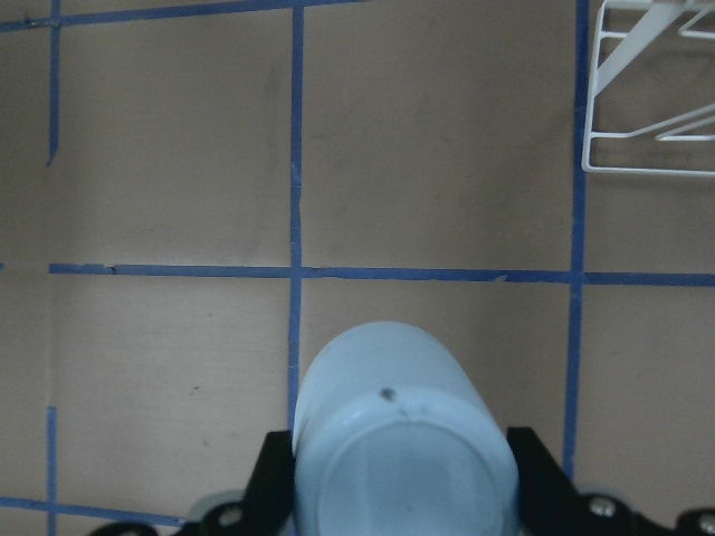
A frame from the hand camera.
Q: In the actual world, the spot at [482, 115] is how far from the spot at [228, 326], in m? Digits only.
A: 0.291
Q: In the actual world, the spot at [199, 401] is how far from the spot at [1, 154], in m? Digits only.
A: 0.315
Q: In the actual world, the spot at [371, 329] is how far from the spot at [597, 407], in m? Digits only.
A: 0.325
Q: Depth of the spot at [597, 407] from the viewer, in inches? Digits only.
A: 16.8
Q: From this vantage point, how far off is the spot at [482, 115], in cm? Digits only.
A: 43.3
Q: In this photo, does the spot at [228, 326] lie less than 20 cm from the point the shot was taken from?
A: Nope
